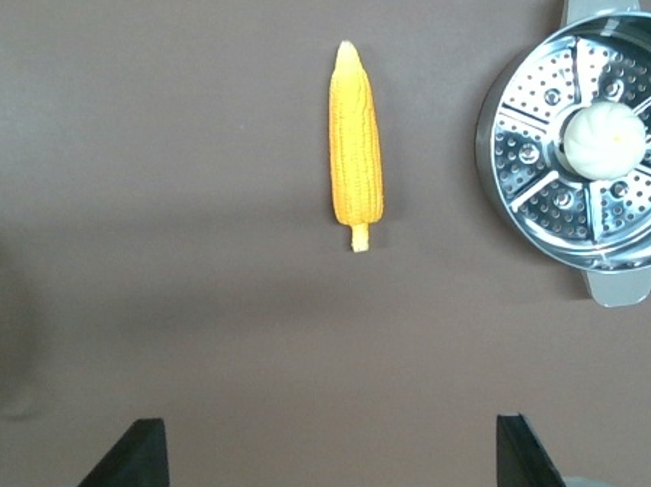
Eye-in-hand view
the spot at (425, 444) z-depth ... 64 cm
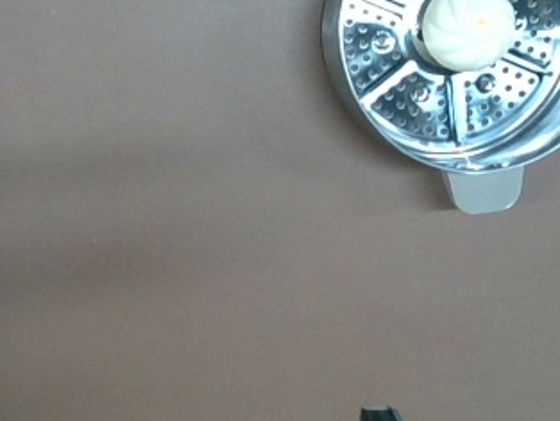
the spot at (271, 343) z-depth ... 69 cm
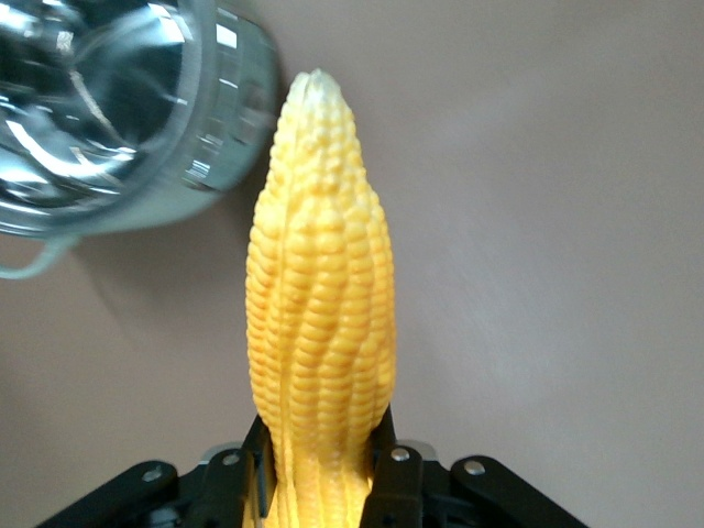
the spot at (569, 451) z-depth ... 41 cm
